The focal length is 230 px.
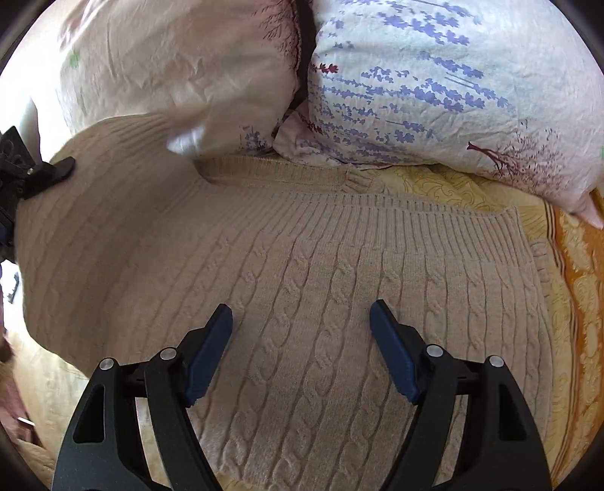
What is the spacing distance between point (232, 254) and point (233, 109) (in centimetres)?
12.4

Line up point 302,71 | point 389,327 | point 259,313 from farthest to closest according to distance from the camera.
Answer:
point 302,71 → point 259,313 → point 389,327

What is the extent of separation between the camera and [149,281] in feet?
0.43

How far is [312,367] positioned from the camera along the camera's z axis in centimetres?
9.9

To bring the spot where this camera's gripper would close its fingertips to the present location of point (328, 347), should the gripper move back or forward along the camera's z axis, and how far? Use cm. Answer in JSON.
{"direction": "back", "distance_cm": 2.5}

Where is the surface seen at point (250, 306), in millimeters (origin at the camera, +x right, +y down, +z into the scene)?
(-27, 33, 123)

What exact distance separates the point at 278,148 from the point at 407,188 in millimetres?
132

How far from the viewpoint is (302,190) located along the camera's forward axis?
0.637 ft

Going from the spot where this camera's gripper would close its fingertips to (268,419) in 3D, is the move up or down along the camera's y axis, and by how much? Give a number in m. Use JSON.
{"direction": "down", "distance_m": 0.043}

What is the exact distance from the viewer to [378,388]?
89 mm

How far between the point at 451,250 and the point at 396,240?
39 millimetres

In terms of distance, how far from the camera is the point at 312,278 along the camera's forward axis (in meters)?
0.13

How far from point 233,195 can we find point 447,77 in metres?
0.20

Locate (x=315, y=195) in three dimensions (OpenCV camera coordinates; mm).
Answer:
(11, -41, 188)

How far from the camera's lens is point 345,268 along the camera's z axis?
0.437ft

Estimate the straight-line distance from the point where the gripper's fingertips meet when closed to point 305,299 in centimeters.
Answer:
1.0

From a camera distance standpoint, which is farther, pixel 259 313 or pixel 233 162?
pixel 233 162

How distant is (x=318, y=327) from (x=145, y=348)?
9.9 centimetres

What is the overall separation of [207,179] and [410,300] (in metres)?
0.21

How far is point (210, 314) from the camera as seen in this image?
0.12 meters

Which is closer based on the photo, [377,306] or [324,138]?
[377,306]

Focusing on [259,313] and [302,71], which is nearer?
[259,313]

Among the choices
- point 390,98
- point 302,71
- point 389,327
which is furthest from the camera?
point 302,71

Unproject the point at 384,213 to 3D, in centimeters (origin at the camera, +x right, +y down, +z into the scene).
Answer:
(6.2, -2.4, 16.3)

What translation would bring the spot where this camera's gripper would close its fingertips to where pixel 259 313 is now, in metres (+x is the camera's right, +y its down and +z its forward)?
(-0.024, -0.001, -0.009)

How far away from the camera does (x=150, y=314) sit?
0.12 m

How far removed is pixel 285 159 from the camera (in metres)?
0.23
